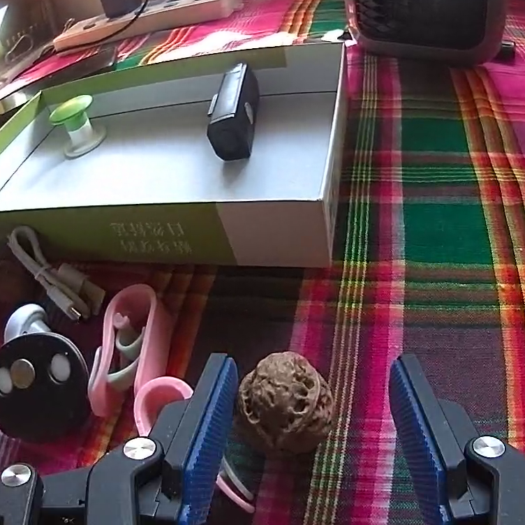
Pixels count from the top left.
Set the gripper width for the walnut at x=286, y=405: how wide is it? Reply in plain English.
The span of the walnut at x=286, y=405 from edge to edge is 2.9 cm.
